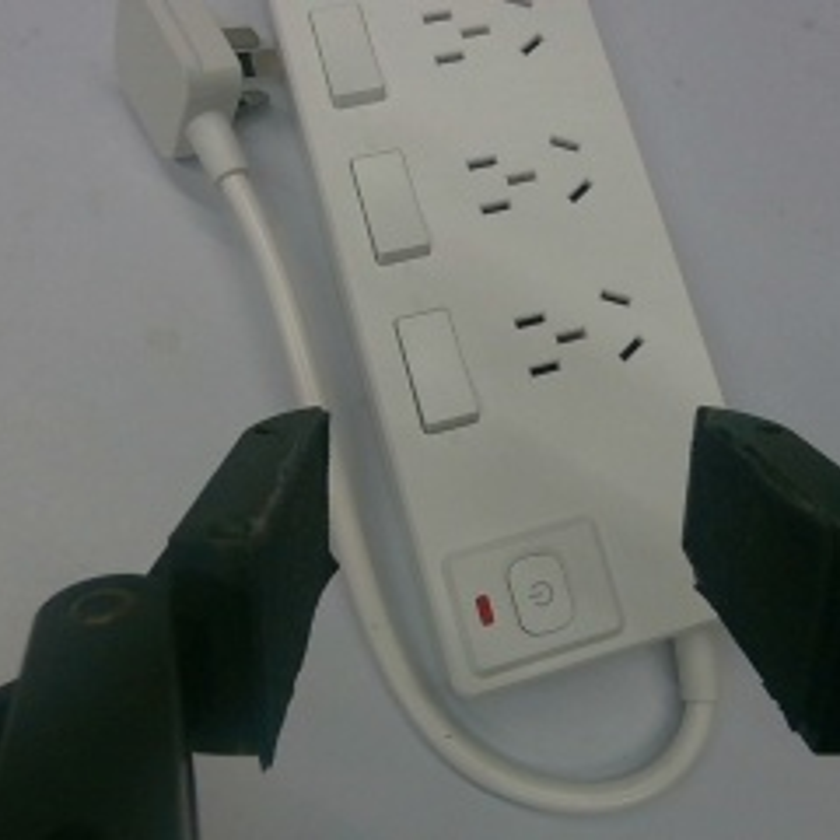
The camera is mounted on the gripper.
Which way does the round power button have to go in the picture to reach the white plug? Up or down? up
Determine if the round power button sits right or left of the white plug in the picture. right
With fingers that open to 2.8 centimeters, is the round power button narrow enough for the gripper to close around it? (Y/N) Y
